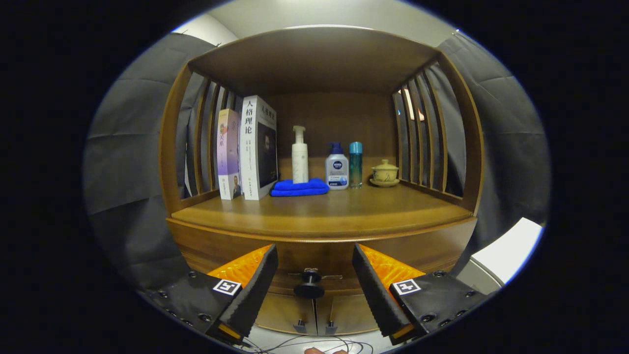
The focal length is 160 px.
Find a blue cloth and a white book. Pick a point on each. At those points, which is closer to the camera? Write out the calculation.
Blue cloth: pixel (315, 187), depth ≈ 37.2 cm
White book: pixel (258, 122), depth ≈ 32.1 cm
Comparison: 32.1 < 37.2
Answer: white book
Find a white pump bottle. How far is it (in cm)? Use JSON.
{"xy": [300, 148], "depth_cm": 41.0}
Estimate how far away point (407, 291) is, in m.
0.055
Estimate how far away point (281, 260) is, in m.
0.180
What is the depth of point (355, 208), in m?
0.271
